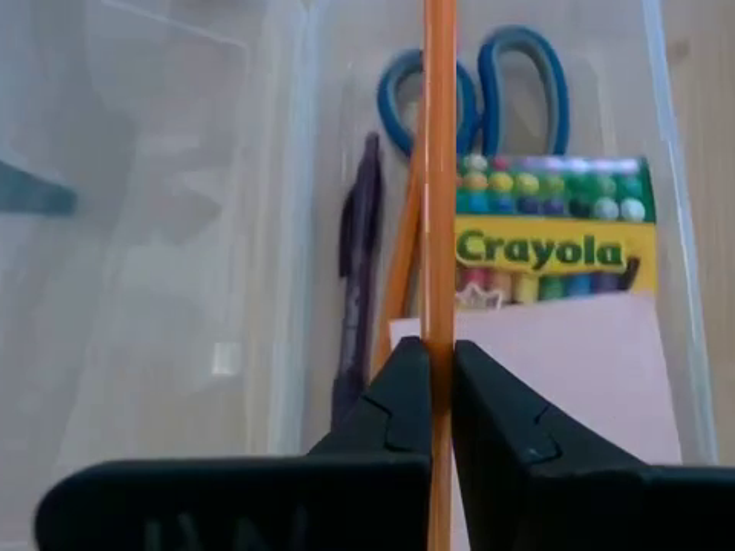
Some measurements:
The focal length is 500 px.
how far the spot at (204, 48) from the dark pen @ (357, 291)
No need to be exact. Write numbers in words.
fourteen centimetres
Checking: how far is the Crayola crayon box @ (556, 244) from my camera right now? No need to be exact. Write numbers in words.
fifteen centimetres
Need depth of the spot at (314, 149) from the camera. No need to be exact. Write numbers in words.
twenty-two centimetres
Which is nearer to the camera, would you say: the spot at (476, 524) or the dark pen @ (357, 291)?
the spot at (476, 524)
